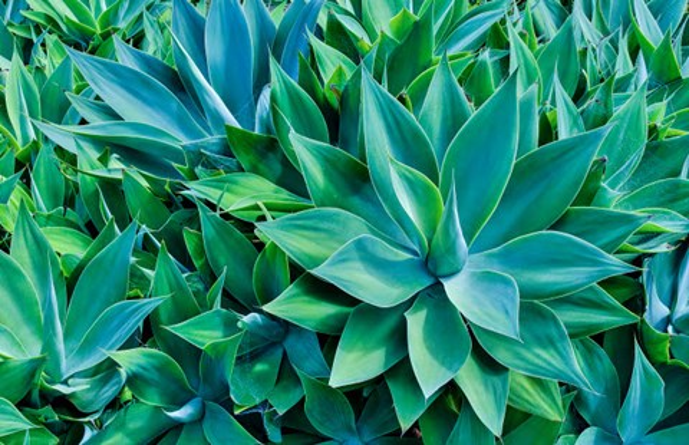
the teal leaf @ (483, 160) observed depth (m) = 2.75
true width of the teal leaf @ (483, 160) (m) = 0.15
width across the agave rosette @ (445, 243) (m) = 0.87
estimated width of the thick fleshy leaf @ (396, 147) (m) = 0.15
